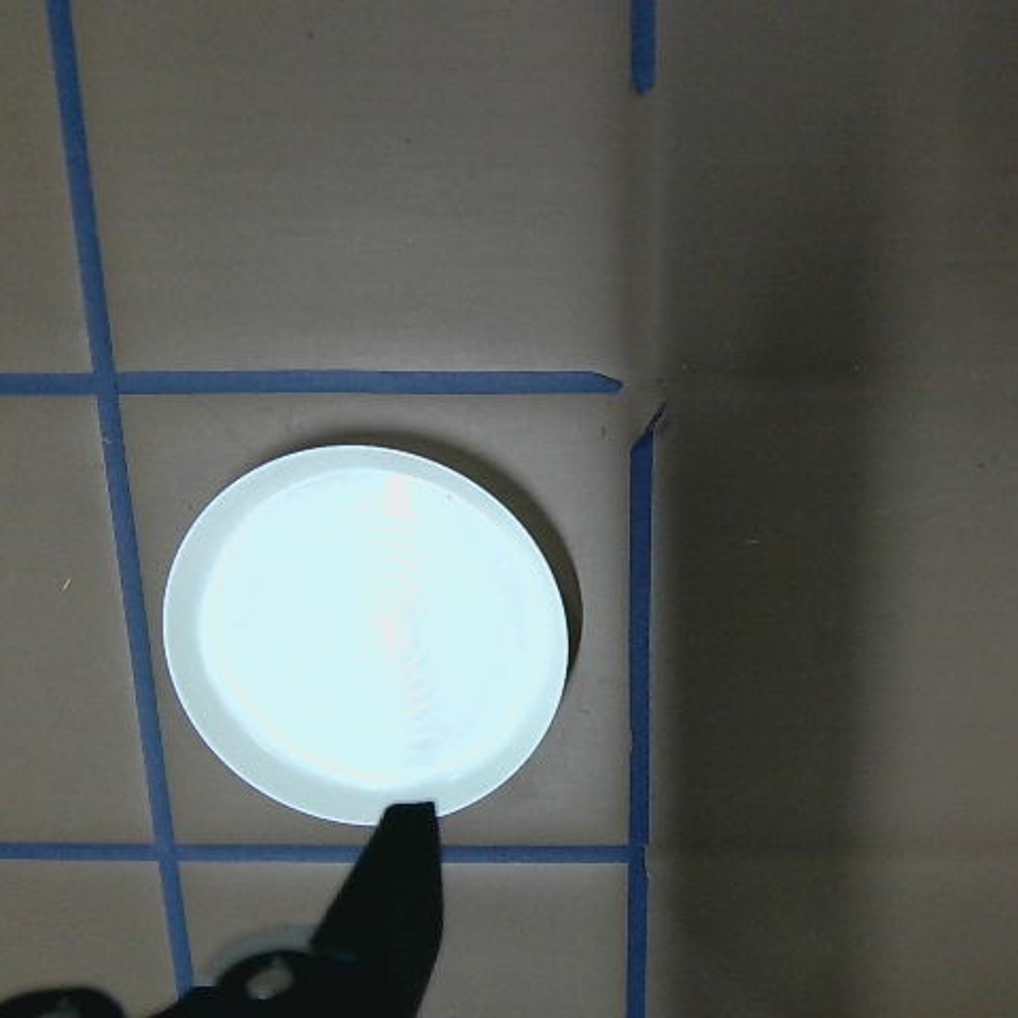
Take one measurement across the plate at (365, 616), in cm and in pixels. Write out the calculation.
Real size ≈ 18.5 cm
Opposite edges: (168, 660), (561, 605)
Apparent size = √((561 - 168)² + (660 - 605)²) = 397 px
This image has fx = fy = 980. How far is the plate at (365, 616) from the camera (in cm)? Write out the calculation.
Depth = focal length · real size / apparent size = 980 · 18.5 / 397 = 45.7 cm
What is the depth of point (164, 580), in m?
0.459
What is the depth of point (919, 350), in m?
0.428
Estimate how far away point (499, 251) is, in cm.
41.9
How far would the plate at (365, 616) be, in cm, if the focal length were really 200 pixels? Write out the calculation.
Depth = focal length · real size / apparent size = 200 · 18.5 / 397 = 9.3 cm
